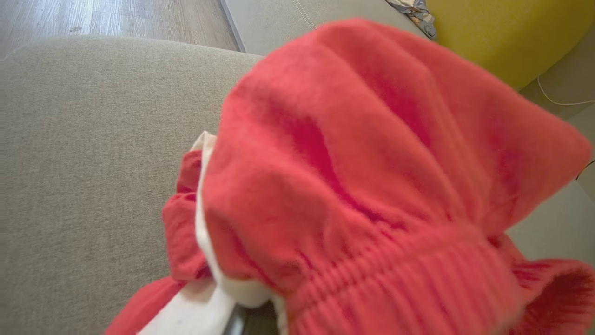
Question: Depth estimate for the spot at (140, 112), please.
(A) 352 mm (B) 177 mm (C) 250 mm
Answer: (B)

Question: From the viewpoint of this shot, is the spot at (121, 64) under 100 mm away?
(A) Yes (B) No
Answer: (B)

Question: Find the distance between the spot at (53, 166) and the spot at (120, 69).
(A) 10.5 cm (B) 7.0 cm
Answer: (A)

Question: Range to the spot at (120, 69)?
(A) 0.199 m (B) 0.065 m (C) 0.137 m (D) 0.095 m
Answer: (A)

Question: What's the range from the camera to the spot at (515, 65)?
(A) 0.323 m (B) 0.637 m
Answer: (B)

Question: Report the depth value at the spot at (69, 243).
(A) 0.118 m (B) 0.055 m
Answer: (A)

